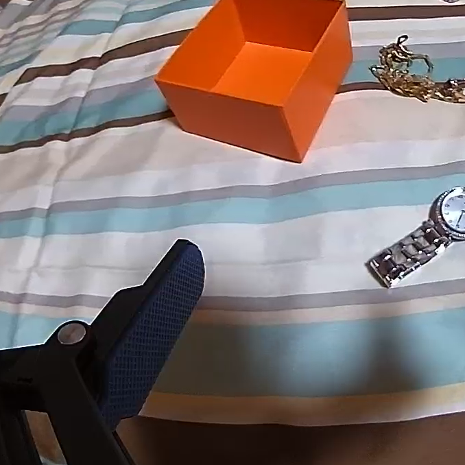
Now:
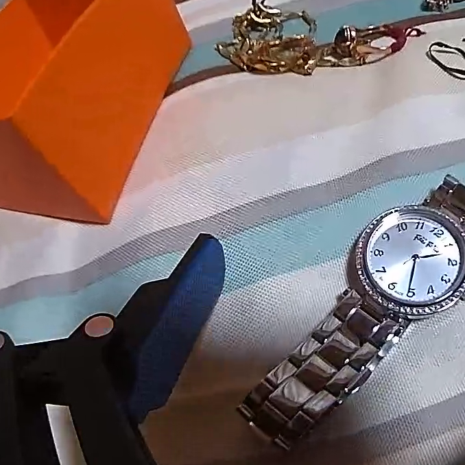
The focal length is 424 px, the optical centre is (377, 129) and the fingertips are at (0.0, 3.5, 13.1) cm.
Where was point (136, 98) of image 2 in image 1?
[325, 94]
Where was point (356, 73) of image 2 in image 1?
[452, 107]
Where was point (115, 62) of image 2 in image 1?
[321, 74]
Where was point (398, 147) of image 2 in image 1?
out of view
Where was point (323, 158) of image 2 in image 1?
[426, 154]
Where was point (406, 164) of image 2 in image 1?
out of view
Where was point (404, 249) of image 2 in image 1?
[458, 207]
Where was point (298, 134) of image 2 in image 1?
[415, 138]
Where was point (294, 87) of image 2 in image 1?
[415, 107]
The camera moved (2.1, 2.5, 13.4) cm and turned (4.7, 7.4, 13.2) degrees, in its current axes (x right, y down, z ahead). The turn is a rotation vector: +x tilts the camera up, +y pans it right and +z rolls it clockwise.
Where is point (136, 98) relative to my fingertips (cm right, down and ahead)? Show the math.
Match in image 1: (325, 94)
Lens distortion: too large to triangulate
Depth ≈ 14.9 cm
Right of the camera ≈ -9.6 cm
Down from the camera ≈ -1.2 cm
Offset = (right, down, depth) - fingertips = (-9.6, -1.2, 14.9) - (0.0, 3.5, 13.1) = (-9.6, -4.7, 1.8) cm
Between the fingers? no
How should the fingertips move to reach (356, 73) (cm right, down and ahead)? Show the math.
Match in image 1: (452, 107)
Lens distortion: small
With the camera's turn undone = (452, 107) rotated by (-4.7, -7.4, -13.2) degrees = (394, 132)
Parallax in y = 132 - 73 = 59 px
Pixels from centre = 132 - 129 = 3 px
Depth = (focal length * move down - pixels from centre * move ahead) / parallax = (424 * 2.5 - 3 * 13.4) / 59 = (1060 - 40.2) / 59 = 1019.8 / 59 = 17.3 cm
Right of the camera = (x - centre x) * depth / focal length = (356 - 377) * 17.3 / 424 = -0.9 cm
Down from the camera = (y - centre y) * depth / focal length = (73 - 129) * 17.3 / 424 = -2.3 cm
Offset = (right, down, depth) - fingertips = (-0.9, -2.3, 17.3) - (0.0, 3.5, 13.1) = (-0.9, -5.8, 4.2) cm
Between the fingers? no
